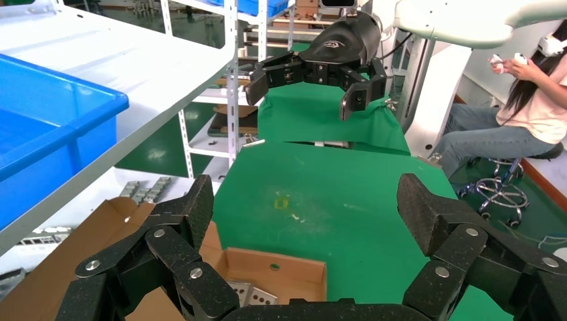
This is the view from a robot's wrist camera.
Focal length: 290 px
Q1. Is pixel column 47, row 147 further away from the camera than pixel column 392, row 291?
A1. no

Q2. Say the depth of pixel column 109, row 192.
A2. roughly 83.9 centimeters

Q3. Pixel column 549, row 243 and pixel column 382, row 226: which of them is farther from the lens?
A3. pixel column 549, row 243

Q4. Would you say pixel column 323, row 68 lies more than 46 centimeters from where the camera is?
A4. no

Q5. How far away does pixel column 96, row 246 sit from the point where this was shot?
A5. roughly 45.3 centimeters

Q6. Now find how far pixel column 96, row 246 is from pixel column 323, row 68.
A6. roughly 43.3 centimeters

